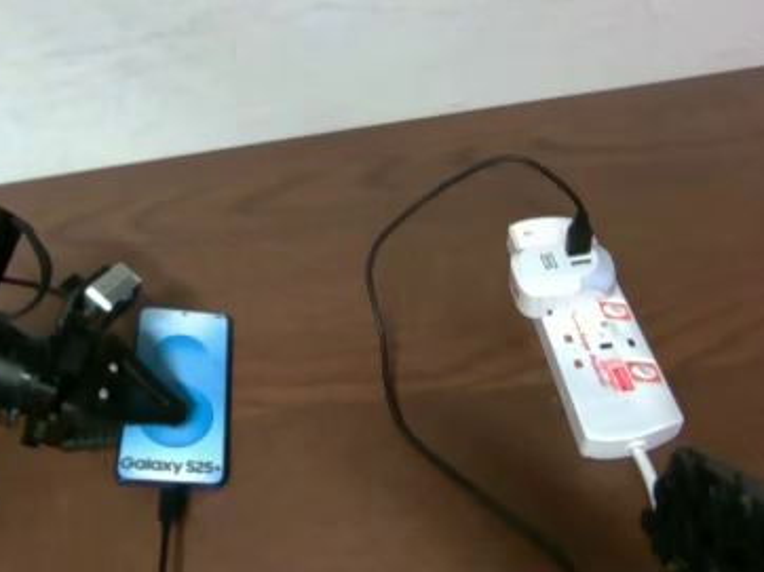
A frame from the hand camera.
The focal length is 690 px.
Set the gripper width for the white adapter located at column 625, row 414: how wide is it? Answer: 6.7 cm.
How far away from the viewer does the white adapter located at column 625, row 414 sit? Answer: 42.5 cm.
